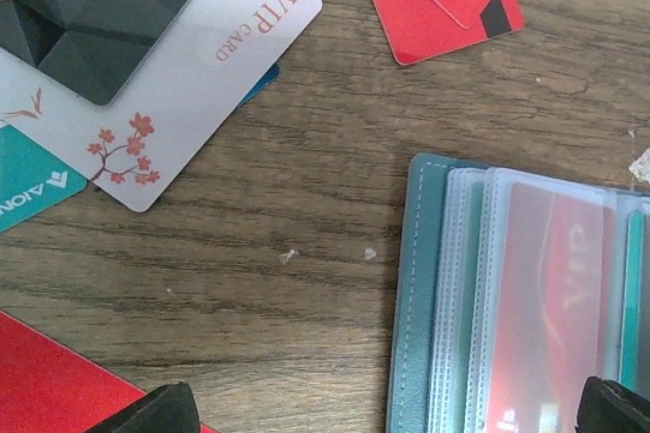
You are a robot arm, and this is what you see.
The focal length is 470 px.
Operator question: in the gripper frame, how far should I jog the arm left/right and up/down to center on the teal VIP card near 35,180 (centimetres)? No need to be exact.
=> Left: 9 centimetres, up: 3 centimetres
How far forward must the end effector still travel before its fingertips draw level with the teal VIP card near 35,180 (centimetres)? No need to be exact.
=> 5 centimetres
